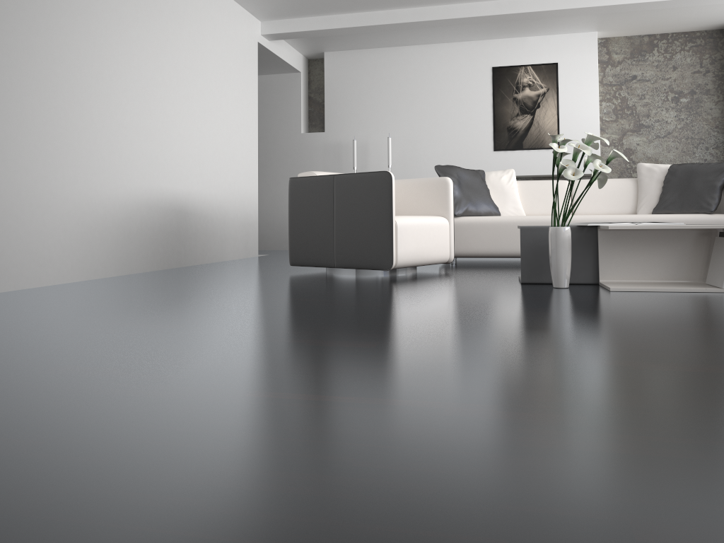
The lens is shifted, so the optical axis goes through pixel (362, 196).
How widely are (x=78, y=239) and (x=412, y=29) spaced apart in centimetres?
447

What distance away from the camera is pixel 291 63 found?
7591 mm

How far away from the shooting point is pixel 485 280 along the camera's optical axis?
143 inches

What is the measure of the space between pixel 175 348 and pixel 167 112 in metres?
3.42

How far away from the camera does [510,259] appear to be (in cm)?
552

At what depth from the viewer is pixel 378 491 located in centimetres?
80

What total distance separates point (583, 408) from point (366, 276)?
288 centimetres

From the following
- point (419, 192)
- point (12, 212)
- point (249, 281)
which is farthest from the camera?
point (419, 192)

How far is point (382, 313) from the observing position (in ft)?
7.69

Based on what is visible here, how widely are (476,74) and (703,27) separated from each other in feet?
8.39

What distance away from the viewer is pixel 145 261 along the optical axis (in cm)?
448

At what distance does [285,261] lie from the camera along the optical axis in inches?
221

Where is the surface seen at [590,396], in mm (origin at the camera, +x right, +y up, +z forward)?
(444, -390, 1212)

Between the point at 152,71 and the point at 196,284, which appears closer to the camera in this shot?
the point at 196,284

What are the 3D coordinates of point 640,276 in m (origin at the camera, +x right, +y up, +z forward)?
(1.45, -0.41, 3.24)

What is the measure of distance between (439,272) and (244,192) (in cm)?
265

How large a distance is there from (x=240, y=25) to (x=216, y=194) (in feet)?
5.81

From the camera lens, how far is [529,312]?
7.63 feet

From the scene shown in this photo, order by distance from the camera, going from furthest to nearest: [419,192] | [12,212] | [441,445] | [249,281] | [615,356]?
1. [419,192]
2. [249,281]
3. [12,212]
4. [615,356]
5. [441,445]

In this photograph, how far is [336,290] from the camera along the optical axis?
3.17 m

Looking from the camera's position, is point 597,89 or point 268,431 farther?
point 597,89

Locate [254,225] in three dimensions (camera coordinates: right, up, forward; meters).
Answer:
(-1.10, -0.30, 6.41)

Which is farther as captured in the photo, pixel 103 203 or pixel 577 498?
pixel 103 203
